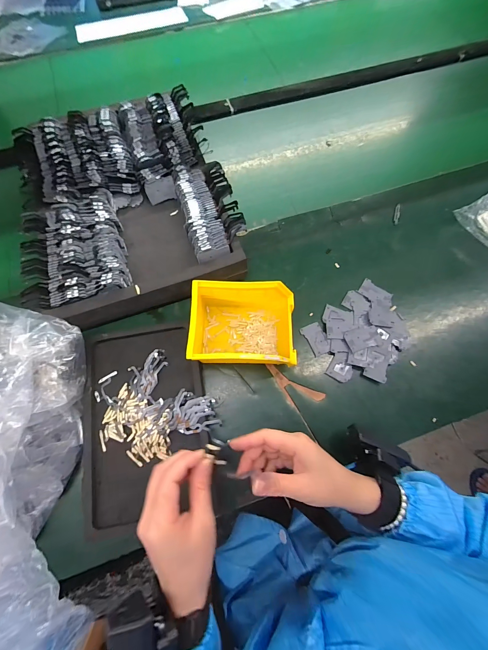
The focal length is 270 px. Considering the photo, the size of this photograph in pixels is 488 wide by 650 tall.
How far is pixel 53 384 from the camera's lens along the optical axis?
32.1 centimetres

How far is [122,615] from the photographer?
20.7cm

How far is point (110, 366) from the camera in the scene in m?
0.373

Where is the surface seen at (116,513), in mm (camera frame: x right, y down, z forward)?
(-151, 224, 318)

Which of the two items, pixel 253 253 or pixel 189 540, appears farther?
pixel 253 253

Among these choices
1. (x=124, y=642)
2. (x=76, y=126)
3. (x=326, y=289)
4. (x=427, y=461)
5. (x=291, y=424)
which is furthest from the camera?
(x=427, y=461)

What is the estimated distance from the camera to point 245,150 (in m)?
0.534

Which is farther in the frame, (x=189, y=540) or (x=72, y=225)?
(x=72, y=225)

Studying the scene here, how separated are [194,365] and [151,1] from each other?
3.195 feet

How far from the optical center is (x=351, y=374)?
1.244ft

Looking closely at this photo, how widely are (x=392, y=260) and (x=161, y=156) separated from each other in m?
0.426

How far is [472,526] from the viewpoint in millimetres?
262

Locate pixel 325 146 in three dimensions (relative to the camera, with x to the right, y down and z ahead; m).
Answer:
(0.159, -0.347, 0.520)

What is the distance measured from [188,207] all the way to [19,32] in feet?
2.400

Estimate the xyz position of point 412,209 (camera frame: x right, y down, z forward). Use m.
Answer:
(0.285, -0.196, 0.455)

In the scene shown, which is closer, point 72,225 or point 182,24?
point 72,225

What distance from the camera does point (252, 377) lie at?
38.3 centimetres

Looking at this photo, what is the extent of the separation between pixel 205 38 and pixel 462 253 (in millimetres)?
741

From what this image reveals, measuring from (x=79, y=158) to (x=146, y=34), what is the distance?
1.460ft

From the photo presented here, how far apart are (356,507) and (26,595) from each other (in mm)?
297

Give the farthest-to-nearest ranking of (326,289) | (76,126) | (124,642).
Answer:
(76,126), (326,289), (124,642)

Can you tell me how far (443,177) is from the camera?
18.67 inches

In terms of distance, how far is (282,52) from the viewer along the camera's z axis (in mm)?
621
